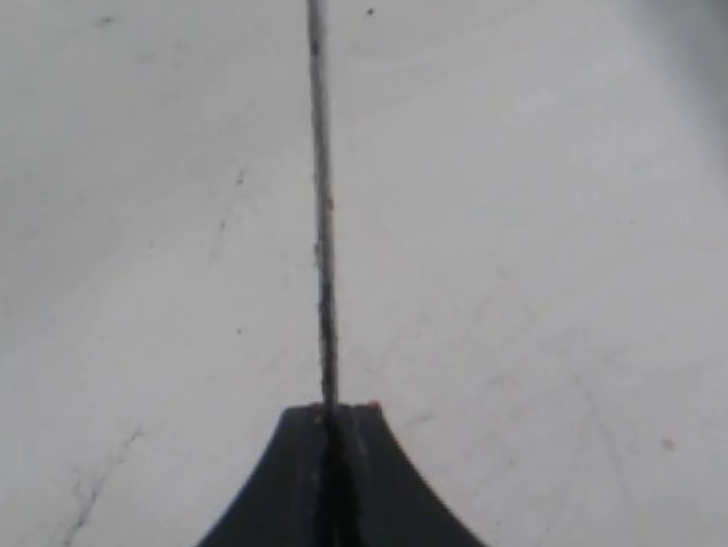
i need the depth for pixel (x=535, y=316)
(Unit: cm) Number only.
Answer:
17.2
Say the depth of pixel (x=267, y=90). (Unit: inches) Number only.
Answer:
7.4
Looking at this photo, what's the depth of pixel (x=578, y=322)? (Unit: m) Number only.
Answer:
0.170
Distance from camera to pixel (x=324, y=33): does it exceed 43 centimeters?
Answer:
no
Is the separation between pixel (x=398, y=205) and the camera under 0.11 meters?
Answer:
no
